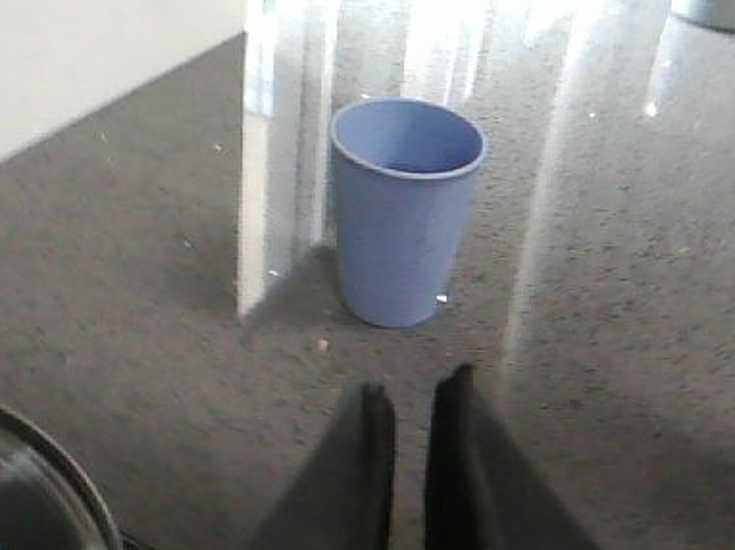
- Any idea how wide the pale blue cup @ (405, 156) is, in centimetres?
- 6.9 centimetres
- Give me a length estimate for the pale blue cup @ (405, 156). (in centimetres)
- 12.5 centimetres
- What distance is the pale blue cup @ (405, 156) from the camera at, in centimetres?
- 52.1 centimetres
